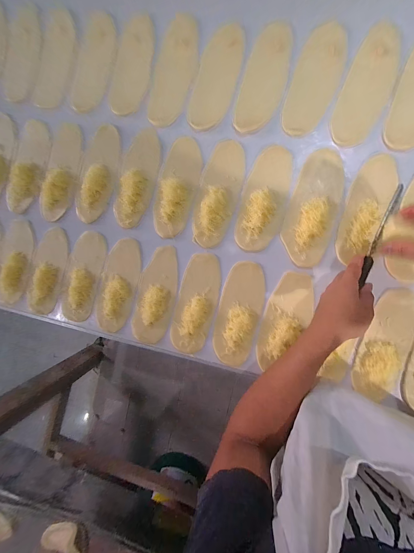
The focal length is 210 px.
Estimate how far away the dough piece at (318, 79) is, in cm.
42.3
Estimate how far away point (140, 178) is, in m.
0.483
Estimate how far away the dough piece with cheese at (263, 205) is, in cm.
44.1
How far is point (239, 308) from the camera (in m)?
0.452
